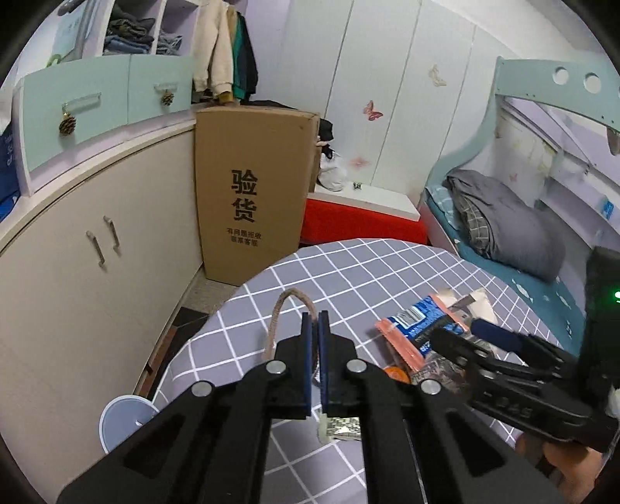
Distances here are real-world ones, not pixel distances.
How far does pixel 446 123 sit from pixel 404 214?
2.323 feet

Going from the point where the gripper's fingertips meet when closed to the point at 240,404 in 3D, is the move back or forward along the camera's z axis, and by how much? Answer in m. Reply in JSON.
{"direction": "back", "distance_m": 0.067}

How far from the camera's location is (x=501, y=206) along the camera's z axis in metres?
0.976

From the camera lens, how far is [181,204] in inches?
32.37

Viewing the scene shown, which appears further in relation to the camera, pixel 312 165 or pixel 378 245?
pixel 312 165

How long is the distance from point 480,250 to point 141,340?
1514mm

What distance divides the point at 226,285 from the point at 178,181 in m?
0.591

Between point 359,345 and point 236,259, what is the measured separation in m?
0.943

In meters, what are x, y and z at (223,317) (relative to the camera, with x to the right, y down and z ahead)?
(-0.087, 0.058, 0.218)

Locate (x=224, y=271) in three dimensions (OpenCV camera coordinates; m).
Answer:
(-0.433, 0.063, 1.129)

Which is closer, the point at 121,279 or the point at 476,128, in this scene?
the point at 121,279

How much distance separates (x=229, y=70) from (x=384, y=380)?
1128mm

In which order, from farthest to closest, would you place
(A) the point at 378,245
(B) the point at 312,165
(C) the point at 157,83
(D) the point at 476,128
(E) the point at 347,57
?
(D) the point at 476,128 > (E) the point at 347,57 > (B) the point at 312,165 > (C) the point at 157,83 > (A) the point at 378,245

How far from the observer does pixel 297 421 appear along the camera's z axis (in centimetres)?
15.4

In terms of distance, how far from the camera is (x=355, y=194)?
133.6cm

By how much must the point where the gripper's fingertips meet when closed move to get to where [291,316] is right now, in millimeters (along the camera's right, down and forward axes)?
(-21, 23, 106)

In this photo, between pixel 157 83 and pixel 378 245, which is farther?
pixel 157 83

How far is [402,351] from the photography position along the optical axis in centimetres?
19.6

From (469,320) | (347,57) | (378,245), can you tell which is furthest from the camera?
(347,57)

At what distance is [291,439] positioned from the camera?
0.141 metres

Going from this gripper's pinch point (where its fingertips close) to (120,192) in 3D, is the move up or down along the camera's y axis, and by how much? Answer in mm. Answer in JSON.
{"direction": "up", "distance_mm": 212}

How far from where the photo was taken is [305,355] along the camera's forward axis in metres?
0.093

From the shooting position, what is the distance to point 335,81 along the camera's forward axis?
1.118 metres

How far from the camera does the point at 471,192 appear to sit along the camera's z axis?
111.0cm

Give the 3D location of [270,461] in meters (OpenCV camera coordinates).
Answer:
(-0.030, 0.146, 0.124)

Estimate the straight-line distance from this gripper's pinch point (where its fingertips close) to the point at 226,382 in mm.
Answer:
104

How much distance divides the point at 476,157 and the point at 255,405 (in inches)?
71.73
